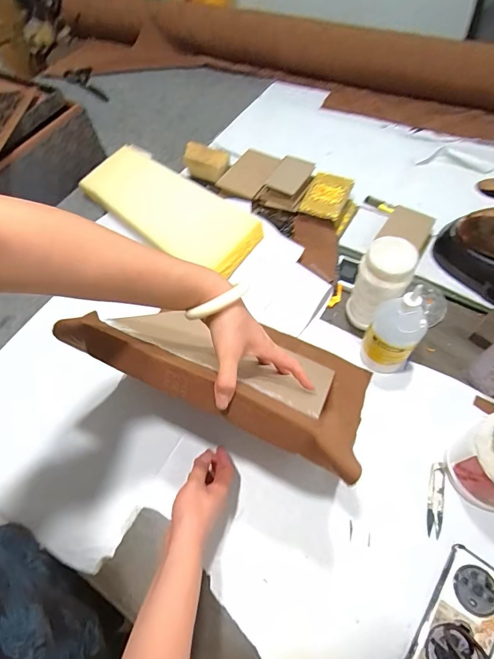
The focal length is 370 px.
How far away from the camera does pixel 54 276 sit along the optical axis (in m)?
0.327

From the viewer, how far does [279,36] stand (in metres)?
1.078

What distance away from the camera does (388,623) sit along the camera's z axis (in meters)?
0.484

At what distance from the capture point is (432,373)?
0.648 m

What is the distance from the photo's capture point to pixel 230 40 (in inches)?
44.51

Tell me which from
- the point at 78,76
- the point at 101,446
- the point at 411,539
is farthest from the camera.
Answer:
the point at 78,76

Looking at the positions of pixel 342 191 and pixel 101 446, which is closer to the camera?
pixel 101 446

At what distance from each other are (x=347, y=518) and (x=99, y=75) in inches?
55.67

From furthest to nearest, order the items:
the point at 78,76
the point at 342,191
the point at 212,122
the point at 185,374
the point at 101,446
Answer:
the point at 78,76 > the point at 212,122 > the point at 342,191 > the point at 101,446 > the point at 185,374

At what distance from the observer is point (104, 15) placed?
124.6cm

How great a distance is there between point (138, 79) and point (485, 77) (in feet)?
3.232

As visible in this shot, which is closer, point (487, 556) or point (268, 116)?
point (487, 556)

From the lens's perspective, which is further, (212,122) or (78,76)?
(78,76)

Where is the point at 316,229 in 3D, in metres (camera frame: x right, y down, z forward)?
(0.150, -0.214, 0.791)

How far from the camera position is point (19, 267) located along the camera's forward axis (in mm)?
312

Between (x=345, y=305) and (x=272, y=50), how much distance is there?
2.929ft

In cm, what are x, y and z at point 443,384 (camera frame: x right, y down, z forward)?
(33.8, 9.6, 63.6)

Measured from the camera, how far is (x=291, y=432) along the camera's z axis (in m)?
0.391

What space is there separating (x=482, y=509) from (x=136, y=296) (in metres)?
0.575

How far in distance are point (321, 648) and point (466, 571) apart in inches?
8.66

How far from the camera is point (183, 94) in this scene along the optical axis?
1.098 m

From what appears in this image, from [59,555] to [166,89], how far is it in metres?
1.206

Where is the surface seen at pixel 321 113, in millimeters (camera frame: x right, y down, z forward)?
(213, -615, 1048)
